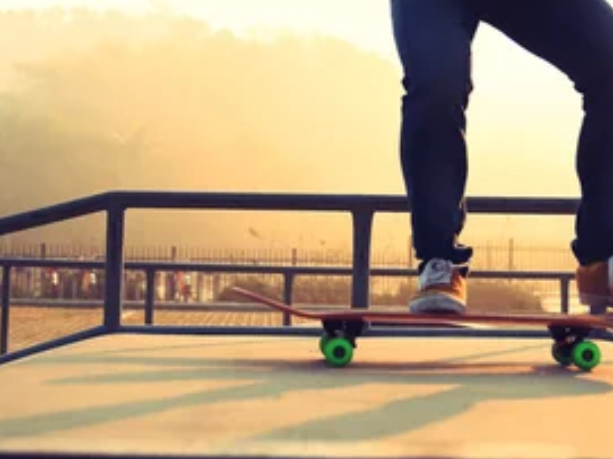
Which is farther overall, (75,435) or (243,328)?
(243,328)

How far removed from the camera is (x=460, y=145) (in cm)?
289

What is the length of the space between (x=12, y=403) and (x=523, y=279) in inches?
307

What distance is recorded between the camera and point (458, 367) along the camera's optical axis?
2814 mm

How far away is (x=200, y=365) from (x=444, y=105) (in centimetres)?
98

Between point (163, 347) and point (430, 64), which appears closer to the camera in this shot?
point (430, 64)

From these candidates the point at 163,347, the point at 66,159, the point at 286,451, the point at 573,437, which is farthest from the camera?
the point at 66,159

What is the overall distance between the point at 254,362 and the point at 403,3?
1125 mm

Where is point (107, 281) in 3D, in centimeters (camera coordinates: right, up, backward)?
(-77, -20, -410)

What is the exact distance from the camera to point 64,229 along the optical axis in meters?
61.5

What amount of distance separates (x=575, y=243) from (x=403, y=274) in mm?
6054

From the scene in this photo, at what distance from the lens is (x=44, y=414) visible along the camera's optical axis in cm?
185

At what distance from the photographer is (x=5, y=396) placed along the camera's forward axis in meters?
2.13

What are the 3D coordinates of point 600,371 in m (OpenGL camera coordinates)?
(0.82, -0.40, -2.79)

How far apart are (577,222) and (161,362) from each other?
1.31 m

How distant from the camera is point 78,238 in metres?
57.3

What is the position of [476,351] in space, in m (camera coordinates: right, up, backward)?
(0.56, -0.40, -3.33)

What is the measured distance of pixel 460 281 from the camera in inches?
116

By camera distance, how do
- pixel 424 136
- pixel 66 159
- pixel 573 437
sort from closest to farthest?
1. pixel 573 437
2. pixel 424 136
3. pixel 66 159

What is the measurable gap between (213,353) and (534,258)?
48.8 m

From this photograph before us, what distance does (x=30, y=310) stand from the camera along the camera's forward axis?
22545 millimetres

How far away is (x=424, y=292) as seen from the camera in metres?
2.89

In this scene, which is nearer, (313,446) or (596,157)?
(313,446)
